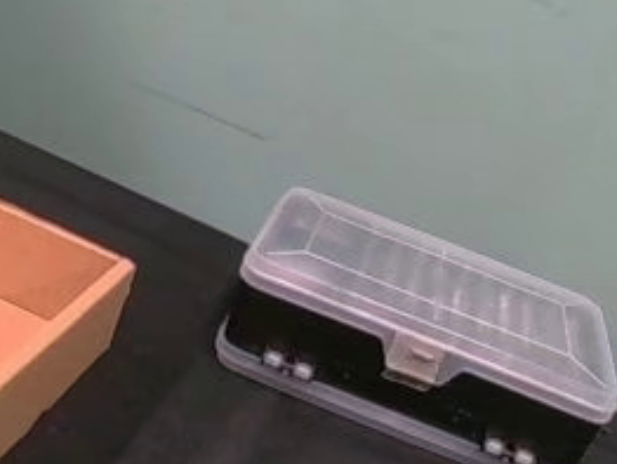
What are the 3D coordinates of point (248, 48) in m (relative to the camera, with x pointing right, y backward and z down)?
(-0.047, -0.723, -0.142)

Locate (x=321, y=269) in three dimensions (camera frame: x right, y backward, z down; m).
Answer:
(0.005, -0.371, 0.015)

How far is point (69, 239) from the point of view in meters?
0.35

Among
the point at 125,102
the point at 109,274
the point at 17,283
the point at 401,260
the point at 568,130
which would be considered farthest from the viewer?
the point at 125,102

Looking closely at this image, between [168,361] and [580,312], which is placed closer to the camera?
[168,361]

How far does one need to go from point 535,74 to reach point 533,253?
0.14 metres

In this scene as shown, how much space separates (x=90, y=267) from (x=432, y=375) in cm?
13.7

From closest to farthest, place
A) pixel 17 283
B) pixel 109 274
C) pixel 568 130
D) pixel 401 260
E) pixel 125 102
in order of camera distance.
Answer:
pixel 109 274 < pixel 17 283 < pixel 401 260 < pixel 568 130 < pixel 125 102

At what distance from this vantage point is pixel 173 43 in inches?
29.15

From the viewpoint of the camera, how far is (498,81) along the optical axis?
0.68 meters

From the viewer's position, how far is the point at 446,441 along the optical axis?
0.37 m

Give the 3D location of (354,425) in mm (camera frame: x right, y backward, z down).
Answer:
(18, -373, 78)

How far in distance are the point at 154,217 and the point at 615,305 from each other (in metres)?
0.40

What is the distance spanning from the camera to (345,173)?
73.7 cm

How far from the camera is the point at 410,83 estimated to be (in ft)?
2.28

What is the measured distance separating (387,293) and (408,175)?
14.14 inches

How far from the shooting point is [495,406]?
361mm

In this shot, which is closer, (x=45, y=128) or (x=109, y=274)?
(x=109, y=274)

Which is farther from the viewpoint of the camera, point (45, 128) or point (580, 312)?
point (45, 128)

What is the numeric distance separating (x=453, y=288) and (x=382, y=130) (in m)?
0.33

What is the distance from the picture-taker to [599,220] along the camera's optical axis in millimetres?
690

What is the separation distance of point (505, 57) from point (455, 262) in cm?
29.7

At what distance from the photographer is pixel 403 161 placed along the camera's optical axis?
72.0cm
